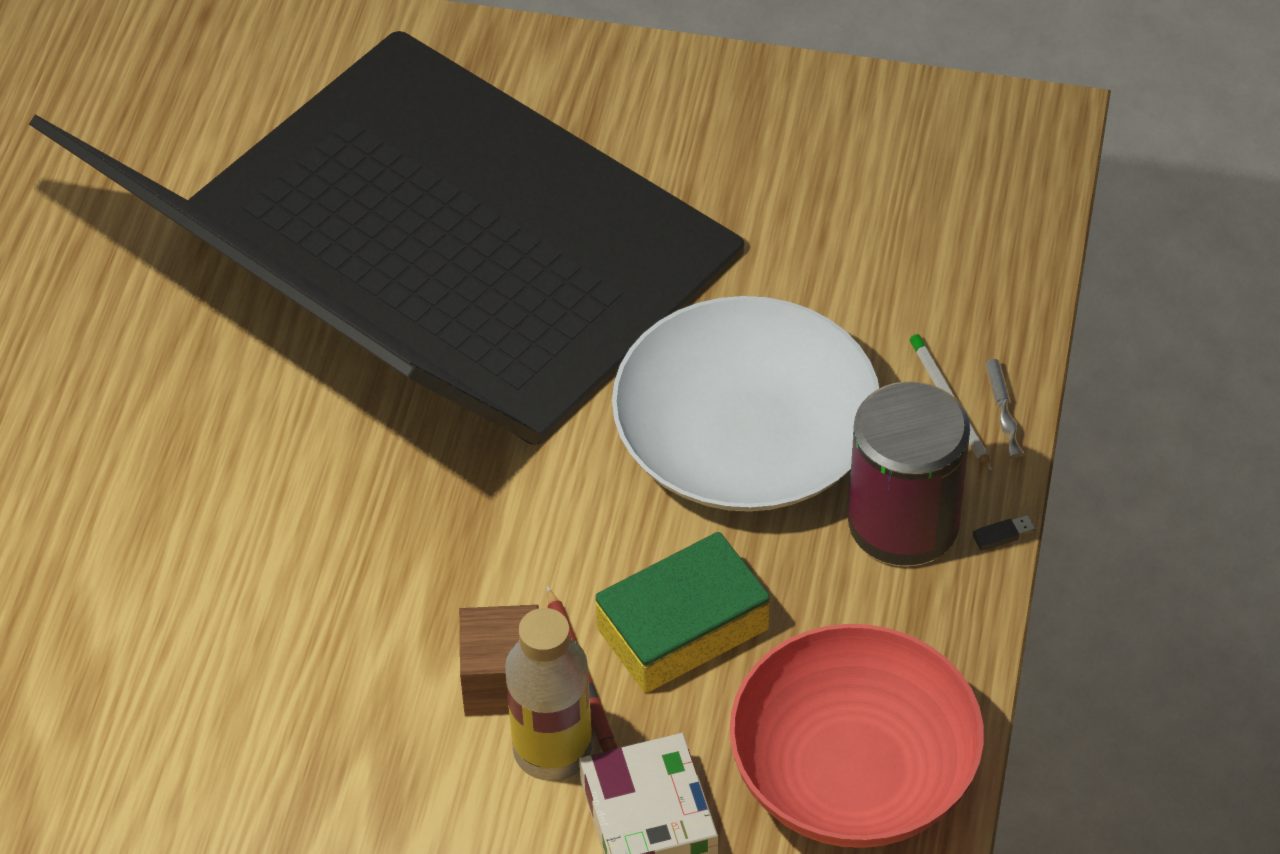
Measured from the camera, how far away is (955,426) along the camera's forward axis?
197.6cm

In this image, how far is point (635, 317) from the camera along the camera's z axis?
85.13 inches

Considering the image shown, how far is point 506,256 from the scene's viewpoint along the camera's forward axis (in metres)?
2.197

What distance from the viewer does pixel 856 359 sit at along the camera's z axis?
210.6 centimetres

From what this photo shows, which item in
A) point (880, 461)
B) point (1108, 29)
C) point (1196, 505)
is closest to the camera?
point (880, 461)

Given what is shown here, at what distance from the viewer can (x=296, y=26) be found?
2358 millimetres

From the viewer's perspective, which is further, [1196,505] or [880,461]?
[1196,505]

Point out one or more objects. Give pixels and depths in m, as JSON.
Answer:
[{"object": "bottle", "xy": [548, 697], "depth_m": 1.874}]

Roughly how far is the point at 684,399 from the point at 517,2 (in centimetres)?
142.4

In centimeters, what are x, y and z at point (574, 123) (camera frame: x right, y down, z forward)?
(-4.8, -22.4, 229.2)

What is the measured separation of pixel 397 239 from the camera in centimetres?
220.9

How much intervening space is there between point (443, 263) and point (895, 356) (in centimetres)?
32.5

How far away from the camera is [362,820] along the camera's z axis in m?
1.934

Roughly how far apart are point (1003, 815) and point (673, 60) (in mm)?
852

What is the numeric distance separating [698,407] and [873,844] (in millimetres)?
378

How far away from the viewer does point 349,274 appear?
86.20 inches

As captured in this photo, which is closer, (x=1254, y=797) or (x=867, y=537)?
(x=867, y=537)

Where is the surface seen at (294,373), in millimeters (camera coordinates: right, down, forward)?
(-239, -37, 2152)
